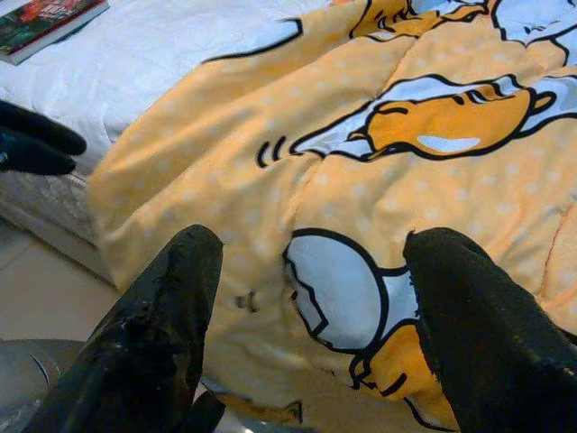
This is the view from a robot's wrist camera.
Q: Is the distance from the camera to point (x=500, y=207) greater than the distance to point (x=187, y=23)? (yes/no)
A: No
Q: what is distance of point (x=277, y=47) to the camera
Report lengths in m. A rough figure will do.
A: 0.37 metres
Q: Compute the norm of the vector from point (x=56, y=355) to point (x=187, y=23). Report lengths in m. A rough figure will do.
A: 0.52 metres
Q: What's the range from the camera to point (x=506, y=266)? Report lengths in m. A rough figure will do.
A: 0.25 metres
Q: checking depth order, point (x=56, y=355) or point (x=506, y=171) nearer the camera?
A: Point (x=506, y=171)
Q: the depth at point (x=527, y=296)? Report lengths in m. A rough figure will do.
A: 0.07 metres
